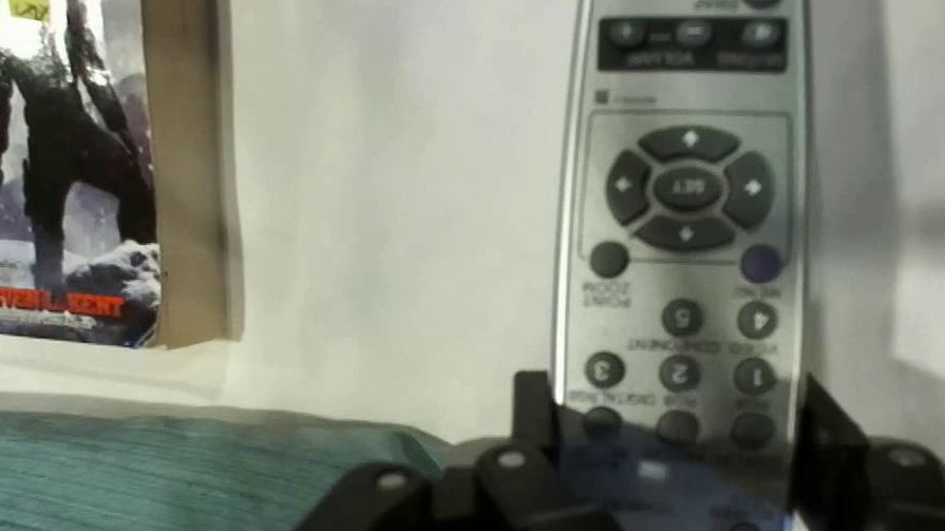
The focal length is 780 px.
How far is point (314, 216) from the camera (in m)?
0.26
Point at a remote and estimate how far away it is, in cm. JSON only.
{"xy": [681, 242], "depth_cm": 14.7}
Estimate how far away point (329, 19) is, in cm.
24.7
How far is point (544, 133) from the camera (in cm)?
22.9
